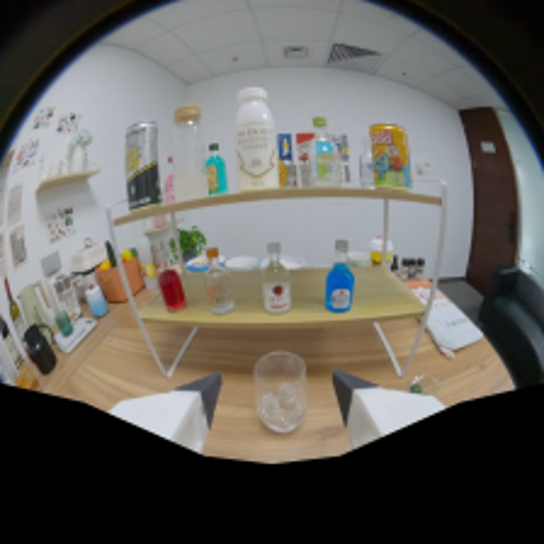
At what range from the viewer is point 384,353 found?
15.43 inches

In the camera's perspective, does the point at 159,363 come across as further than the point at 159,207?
Yes

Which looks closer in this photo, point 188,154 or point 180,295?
point 188,154

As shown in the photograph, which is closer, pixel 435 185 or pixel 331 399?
pixel 331 399

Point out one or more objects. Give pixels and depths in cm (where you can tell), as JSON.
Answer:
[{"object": "small blue bottle", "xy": [214, 171], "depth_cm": 33.0}, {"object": "two-tier wooden shelf", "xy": [292, 307], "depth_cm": 31.6}, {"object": "wooden table", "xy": [134, 365], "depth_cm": 39.3}, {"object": "red-liquid bottle", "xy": [171, 287], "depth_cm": 30.5}, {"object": "clear glass cup", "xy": [280, 389]}, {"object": "red label", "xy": [278, 287], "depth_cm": 28.3}]

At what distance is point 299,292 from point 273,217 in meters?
1.778

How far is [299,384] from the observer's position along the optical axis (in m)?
0.215

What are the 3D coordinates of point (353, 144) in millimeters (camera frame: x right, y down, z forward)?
(795, -1265, 1684)

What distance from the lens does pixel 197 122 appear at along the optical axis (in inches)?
8.69

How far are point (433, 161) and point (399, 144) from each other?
8.074 feet

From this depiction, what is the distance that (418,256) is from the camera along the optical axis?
2037 mm

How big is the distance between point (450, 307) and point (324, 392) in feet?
1.589

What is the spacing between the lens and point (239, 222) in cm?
207.9

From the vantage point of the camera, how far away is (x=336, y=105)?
1.534 m

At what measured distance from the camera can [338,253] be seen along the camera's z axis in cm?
27.0

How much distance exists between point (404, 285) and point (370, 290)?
78 mm

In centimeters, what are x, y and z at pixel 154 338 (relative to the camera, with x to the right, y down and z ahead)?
(-32.1, 17.8, 49.5)

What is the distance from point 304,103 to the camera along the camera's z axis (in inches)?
61.42
